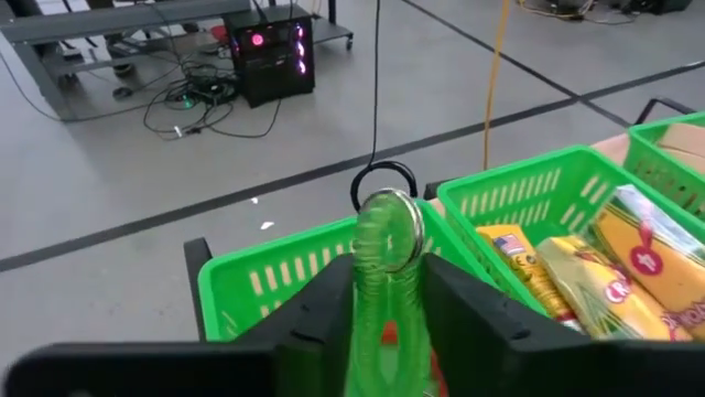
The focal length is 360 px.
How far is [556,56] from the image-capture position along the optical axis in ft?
8.857

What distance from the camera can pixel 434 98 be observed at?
2.205 meters

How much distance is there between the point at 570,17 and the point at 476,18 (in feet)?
2.953

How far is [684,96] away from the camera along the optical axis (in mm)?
2311

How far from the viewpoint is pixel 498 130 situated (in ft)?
6.513

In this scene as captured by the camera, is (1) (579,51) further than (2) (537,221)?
Yes

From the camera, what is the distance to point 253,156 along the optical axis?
1778 millimetres

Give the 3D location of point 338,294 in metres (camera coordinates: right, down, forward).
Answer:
(-0.004, 0.020, 0.076)

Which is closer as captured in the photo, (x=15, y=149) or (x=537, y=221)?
(x=537, y=221)

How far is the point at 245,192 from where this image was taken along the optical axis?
1605 mm

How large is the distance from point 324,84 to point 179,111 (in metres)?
0.889

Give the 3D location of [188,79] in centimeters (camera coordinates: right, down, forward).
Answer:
(-100.6, -73.5, 213.9)

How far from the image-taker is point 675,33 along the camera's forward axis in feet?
10.069

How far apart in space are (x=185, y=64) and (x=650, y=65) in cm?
327.0

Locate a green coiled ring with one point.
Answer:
(388, 236)

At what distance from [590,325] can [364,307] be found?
0.118 meters

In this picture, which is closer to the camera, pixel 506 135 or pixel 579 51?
pixel 506 135

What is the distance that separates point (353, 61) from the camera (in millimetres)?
2541
